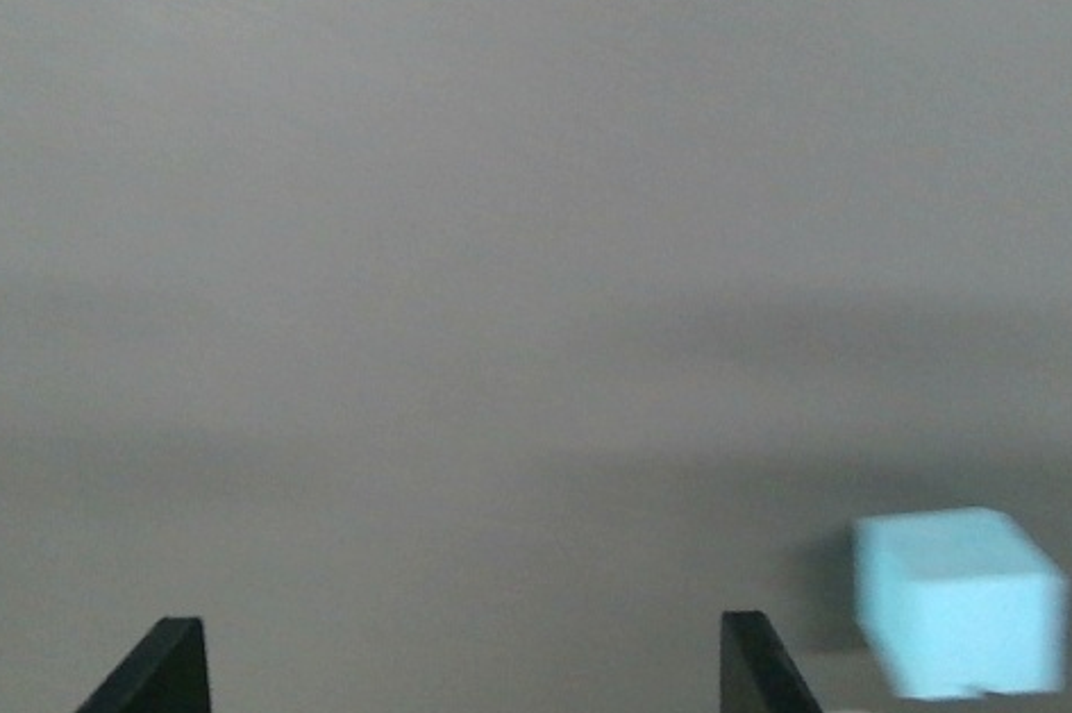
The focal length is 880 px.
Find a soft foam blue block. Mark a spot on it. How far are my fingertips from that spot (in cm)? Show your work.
Where the fingertips would meet: at (467, 671), depth: about 16.4 cm
Soft foam blue block: at (961, 600), depth: about 36.2 cm
Forward = object depth - fingertip depth = 36.2 - 16.4 = 19.8 cm
Right of the fingertips: about 19.2 cm
Down from the fingertips: about 4.6 cm
Straight-line distance = sqrt(forward^2 + right^2 + down^2) = sqrt(19.8^2 + 19.2^2 + 4.6^2) = 28.0 cm
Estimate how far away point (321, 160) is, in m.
0.391
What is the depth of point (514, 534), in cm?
43.3
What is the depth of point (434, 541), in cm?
43.6
